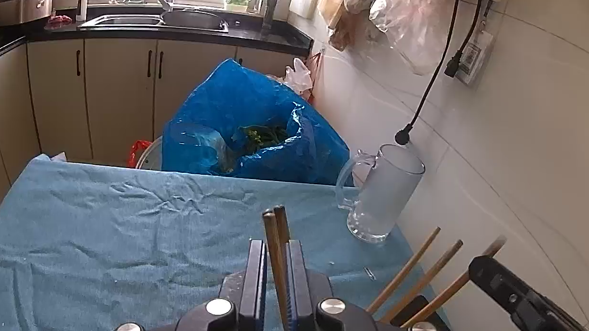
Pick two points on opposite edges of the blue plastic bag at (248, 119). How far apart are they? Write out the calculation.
True span ≈ 38.7 cm
Opposite edges: (176, 113), (331, 127)
Span in pixels = √((331 - 176)² + (127 - 113)²) = 156 px
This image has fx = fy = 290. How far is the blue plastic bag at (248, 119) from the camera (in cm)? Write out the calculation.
Depth = focal length × true span / span in pixels = 290 × 38.7 / 156 = 71.9 cm
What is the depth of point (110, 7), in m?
1.367
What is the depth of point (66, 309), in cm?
24.8
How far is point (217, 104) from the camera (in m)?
0.687
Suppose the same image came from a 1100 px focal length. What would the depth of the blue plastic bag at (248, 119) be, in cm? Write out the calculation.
Depth = focal length × true span / span in pixels = 1100 × 38.7 / 156 = 272.9 cm
